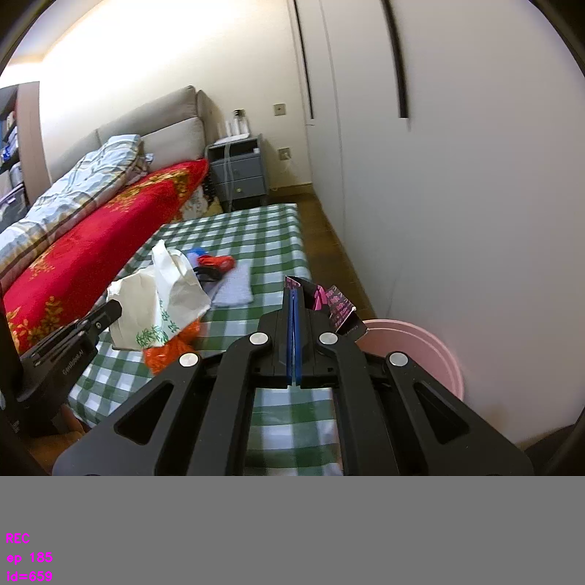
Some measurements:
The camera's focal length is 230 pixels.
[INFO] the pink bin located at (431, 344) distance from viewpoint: 280 millimeters
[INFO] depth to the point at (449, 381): 219 millimeters
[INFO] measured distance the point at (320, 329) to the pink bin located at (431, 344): 315 millimeters
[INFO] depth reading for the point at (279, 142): 1561 millimeters
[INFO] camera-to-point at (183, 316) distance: 177 millimeters
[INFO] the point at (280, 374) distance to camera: 64 millimeters
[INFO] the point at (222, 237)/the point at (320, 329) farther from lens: the point at (222, 237)
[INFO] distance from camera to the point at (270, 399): 216 millimeters
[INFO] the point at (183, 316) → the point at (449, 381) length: 361 millimeters
